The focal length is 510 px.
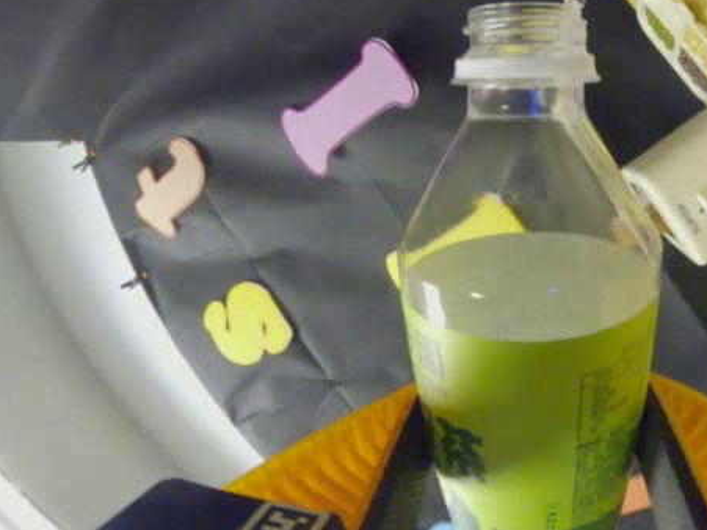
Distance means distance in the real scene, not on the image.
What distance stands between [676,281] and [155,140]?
117.5 cm

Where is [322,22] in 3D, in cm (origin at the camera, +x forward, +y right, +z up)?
(88.6, -9.4, 52.4)

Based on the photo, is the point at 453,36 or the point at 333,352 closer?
the point at 453,36

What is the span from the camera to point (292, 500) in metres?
0.09

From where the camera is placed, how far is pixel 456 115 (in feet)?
2.63

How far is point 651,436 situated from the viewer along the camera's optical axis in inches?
4.08

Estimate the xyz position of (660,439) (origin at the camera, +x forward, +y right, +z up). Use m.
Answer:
(0.094, 0.064, -0.050)

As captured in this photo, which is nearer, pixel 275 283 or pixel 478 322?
pixel 478 322

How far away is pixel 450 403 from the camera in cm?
10.8

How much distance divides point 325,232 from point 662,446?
2.990 ft

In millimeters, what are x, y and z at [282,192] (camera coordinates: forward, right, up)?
(1014, -147, 160)

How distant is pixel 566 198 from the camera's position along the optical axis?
90 mm

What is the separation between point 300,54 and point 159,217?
22.81 inches

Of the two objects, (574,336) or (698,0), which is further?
(698,0)

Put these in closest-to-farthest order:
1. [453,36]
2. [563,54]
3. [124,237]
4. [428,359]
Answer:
[563,54] < [428,359] < [453,36] < [124,237]

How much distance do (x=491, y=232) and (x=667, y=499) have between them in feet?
0.25

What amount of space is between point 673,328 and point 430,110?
1.954ft

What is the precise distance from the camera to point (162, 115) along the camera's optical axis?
44.26 inches

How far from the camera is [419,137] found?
0.85m

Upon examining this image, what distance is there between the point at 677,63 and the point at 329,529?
79.8cm

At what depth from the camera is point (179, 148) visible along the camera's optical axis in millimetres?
1114

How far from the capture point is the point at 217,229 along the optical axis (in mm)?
1116

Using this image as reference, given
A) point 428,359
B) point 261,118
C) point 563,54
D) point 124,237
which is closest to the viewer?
point 563,54
